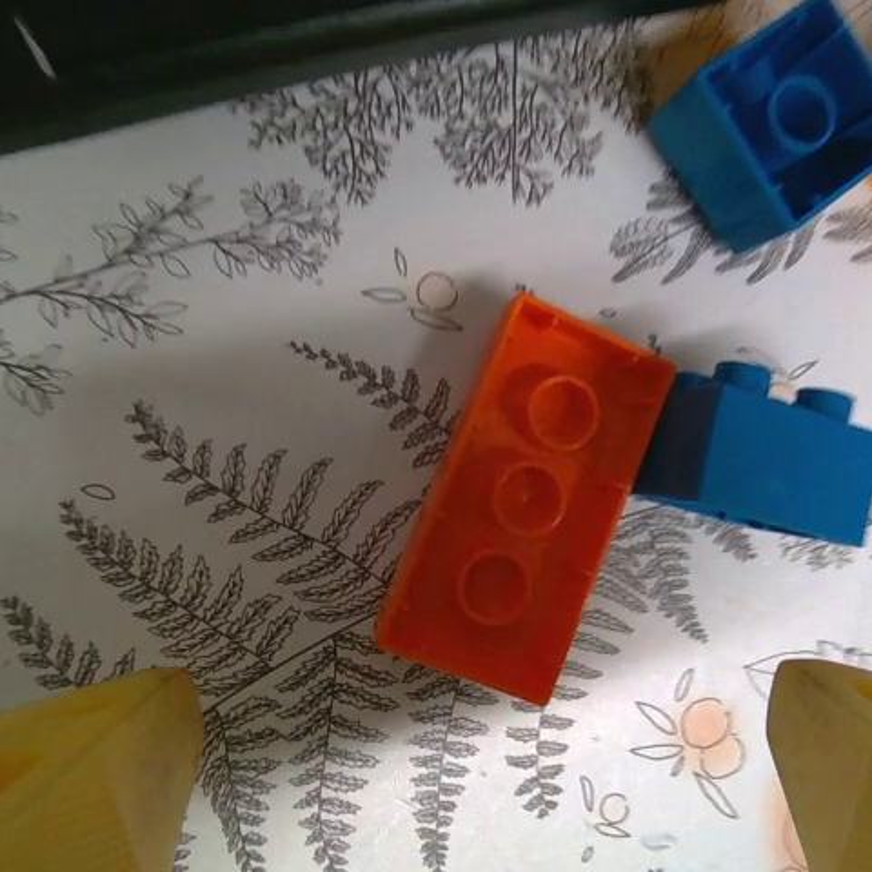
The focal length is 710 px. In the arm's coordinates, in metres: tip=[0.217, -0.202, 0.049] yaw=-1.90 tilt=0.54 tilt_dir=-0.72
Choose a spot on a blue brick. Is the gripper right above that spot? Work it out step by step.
Blue brick: at (763, 455)
Where the gripper would land: (451, 650)
Offset right in the picture ≈ 0.046 m
Offset up in the picture ≈ 0.032 m
Picture right, in the arm's axes = (cos(yaw), sin(yaw)) = (cos(-1.90), sin(-1.90)) = (-0.323, -0.946)
Picture up, in the arm's axes = (-sin(yaw), cos(yaw)) = (0.946, -0.323)
Move = offset right × picture right + offset up × picture up = 0.046 × (-0.323, -0.946) + 0.032 × (0.946, -0.323) = (0.015, -0.054) m
Target = tip + move = (0.217, -0.202) + (0.015, -0.054) = (0.232, -0.256) m
Length of the move = √(0.015² + (-0.054)²) = 0.056 m
Lined up (within 0.02 m)? 0.056 ≥ 0.02, so no
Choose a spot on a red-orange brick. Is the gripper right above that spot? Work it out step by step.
Red-orange brick: at (524, 498)
Where the gripper would land: (451, 650)
Offset right in the picture ≈ 0.013 m
Offset up in the picture ≈ 0.024 m
Picture right, in the arm's axes = (cos(yaw), sin(yaw)) = (cos(-1.90), sin(-1.90)) = (-0.323, -0.946)
Picture up, in the arm's axes = (-sin(yaw), cos(yaw)) = (0.946, -0.323)
Move = offset right × picture right + offset up × picture up = 0.013 × (-0.323, -0.946) + 0.024 × (0.946, -0.323) = (0.019, -0.020) m
Target = tip + move = (0.217, -0.202) + (0.019, -0.020) = (0.236, -0.222) m
Length of the move = √(0.019² + (-0.020)²) = 0.028 m
Lined up (within 0.02 m)? 0.028 ≥ 0.02, so no
